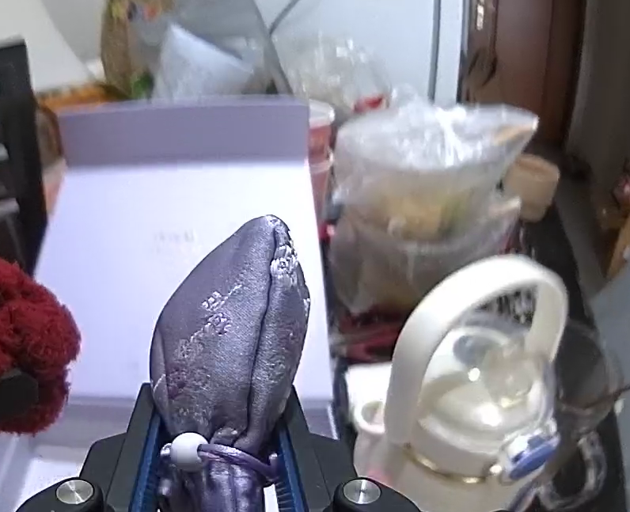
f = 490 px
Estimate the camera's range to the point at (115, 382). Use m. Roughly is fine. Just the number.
0.30
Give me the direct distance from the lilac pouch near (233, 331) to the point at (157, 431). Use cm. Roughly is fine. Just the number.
3
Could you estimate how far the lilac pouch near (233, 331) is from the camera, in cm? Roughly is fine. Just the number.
9
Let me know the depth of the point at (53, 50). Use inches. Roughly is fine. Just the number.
20
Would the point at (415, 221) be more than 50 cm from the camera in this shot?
no
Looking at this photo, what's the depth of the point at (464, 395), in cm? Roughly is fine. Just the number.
20
